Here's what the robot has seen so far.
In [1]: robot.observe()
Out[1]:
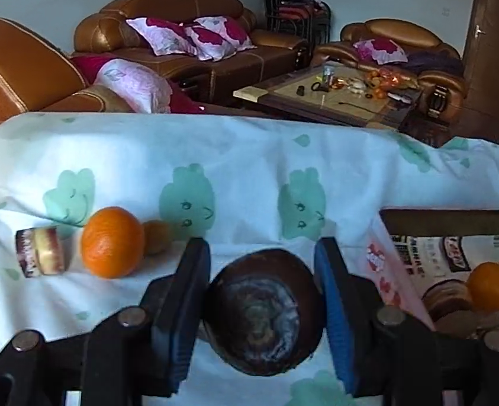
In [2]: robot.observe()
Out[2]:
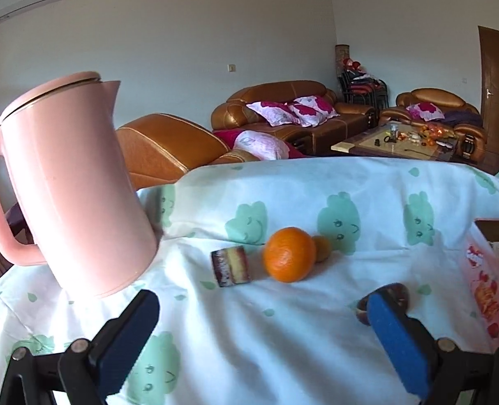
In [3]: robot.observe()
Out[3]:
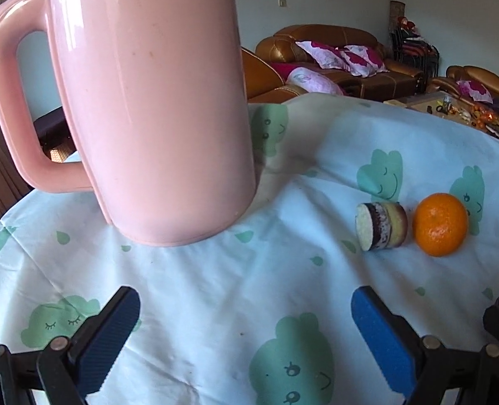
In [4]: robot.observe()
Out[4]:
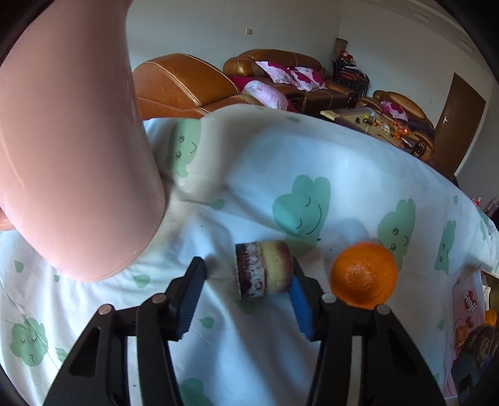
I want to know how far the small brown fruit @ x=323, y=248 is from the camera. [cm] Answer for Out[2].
22.4 centimetres

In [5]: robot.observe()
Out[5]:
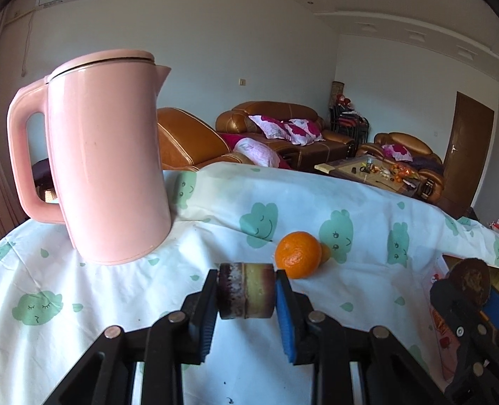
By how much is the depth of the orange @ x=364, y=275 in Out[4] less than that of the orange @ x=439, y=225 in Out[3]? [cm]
5.1 centimetres

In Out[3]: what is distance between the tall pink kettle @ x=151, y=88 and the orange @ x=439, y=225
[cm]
20.0 centimetres

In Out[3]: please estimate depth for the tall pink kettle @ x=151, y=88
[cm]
11.9 centimetres

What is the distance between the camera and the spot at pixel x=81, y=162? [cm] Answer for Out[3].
16.8 centimetres

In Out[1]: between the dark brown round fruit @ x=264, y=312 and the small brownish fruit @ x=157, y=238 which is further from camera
the small brownish fruit

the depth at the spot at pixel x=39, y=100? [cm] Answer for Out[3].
141.7 centimetres

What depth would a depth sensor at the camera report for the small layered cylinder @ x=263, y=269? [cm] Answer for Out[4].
9.7 centimetres

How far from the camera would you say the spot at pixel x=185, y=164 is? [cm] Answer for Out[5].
97.3 centimetres

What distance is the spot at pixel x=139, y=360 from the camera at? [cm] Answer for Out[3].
11.2 centimetres

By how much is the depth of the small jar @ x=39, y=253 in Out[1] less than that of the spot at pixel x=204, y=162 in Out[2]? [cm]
84.6 centimetres

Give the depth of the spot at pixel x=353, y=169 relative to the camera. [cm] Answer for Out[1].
30.0 centimetres

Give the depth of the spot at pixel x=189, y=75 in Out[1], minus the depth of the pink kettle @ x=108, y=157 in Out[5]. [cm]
186.6 centimetres

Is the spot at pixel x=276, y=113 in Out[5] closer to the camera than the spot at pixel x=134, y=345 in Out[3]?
no

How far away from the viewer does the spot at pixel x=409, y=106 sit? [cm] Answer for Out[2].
288.4 centimetres

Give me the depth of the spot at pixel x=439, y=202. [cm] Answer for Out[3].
14.7 centimetres

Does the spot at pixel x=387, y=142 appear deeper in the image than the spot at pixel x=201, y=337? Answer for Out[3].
yes

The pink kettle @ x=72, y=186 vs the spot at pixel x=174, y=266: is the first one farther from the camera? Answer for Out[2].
no

